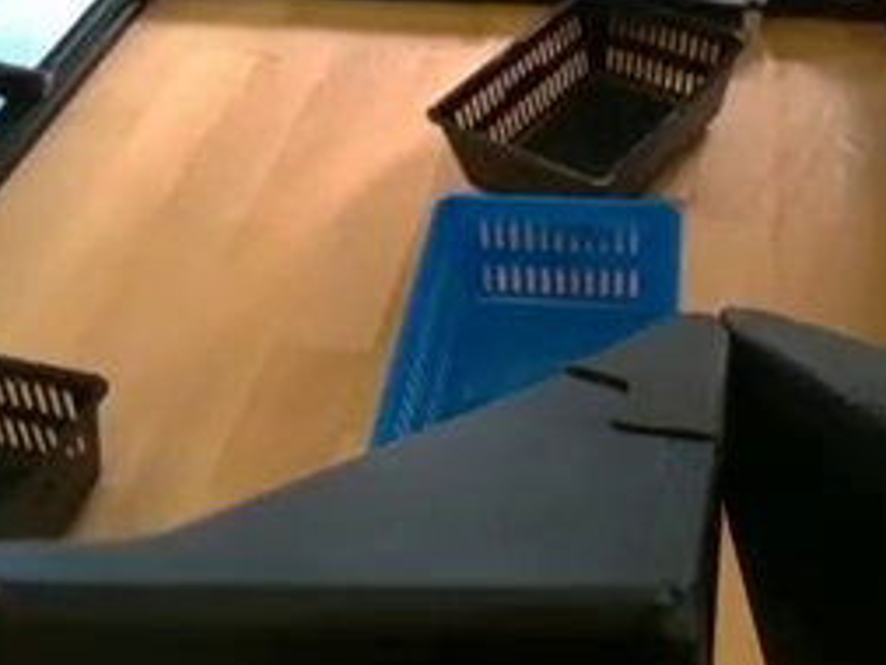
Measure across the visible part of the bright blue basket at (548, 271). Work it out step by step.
True span ≈ 14.0 cm
Opposite edges: (401, 327), (676, 214)
Apparent span = sqrt((676 - 401)^2 + (327 - 214)^2) = 297 px
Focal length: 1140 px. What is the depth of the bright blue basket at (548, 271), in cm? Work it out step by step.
Distance from the camera = focal length * true span / apparent span = 1140 * 14.0 / 297 = 53.7 cm
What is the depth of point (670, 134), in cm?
64.2
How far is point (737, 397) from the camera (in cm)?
9.1
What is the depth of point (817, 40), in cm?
78.6
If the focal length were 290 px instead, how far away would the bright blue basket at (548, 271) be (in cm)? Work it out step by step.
Distance from the camera = focal length * true span / apparent span = 290 * 14.0 / 297 = 13.7 cm
